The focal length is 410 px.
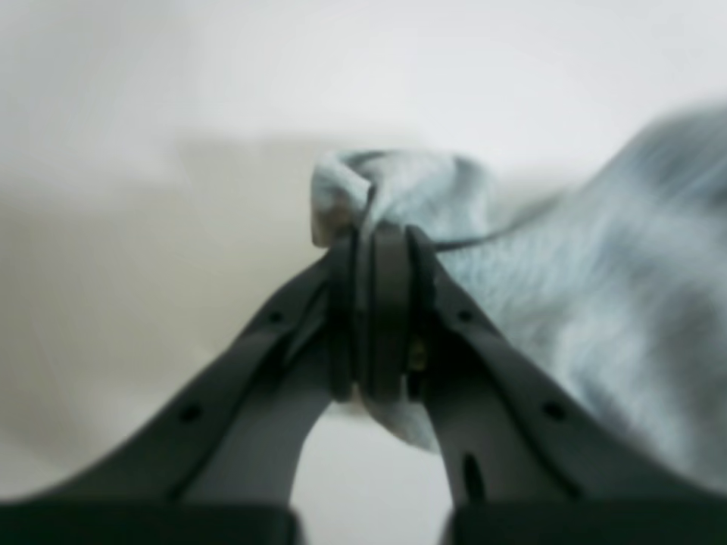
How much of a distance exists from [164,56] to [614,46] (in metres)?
0.189

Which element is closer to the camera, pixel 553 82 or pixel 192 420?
pixel 192 420

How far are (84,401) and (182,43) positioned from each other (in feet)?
0.502

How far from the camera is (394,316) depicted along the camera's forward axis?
92 millimetres

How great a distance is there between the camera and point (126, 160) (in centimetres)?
17.5

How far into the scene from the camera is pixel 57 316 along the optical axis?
0.548 feet

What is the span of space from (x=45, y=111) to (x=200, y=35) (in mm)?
75

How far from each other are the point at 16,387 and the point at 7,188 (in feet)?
0.273

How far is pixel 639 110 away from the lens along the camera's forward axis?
160 mm

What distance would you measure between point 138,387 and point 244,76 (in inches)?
5.23

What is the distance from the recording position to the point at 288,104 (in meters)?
0.172

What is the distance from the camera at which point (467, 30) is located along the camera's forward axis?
0.171m

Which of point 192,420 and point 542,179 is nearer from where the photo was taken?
point 192,420

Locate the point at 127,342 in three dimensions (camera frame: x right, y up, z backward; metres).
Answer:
(-0.092, -0.027, -0.163)

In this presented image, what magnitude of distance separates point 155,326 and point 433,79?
149mm

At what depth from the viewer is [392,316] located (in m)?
0.092

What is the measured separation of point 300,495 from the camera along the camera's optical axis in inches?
5.81

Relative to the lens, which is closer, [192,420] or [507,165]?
[192,420]

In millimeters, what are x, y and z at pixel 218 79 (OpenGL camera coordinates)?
(-61, 82, -177)

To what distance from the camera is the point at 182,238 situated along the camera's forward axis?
0.168m

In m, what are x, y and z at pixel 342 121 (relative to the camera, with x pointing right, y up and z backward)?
(-0.008, 0.062, -0.170)
